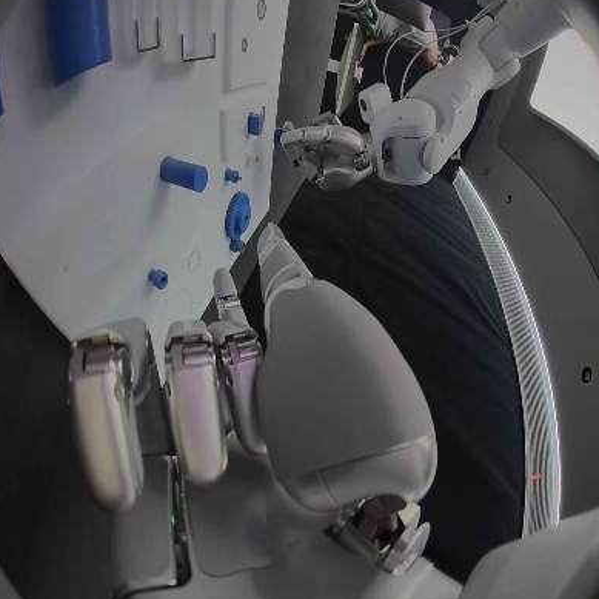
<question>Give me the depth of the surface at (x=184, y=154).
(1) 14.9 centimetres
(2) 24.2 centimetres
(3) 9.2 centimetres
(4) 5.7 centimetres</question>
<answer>(1) 14.9 centimetres</answer>
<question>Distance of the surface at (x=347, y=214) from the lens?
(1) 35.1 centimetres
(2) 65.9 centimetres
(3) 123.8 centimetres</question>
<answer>(3) 123.8 centimetres</answer>
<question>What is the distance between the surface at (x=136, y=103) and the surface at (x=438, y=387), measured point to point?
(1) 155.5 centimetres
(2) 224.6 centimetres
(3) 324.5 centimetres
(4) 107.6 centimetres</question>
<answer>(4) 107.6 centimetres</answer>
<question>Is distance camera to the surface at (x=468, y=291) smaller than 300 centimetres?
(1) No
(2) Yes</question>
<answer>(2) Yes</answer>
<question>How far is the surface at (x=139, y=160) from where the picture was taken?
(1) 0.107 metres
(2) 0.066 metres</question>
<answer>(1) 0.107 metres</answer>
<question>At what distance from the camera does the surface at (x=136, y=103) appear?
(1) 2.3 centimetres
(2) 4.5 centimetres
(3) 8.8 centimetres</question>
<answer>(3) 8.8 centimetres</answer>
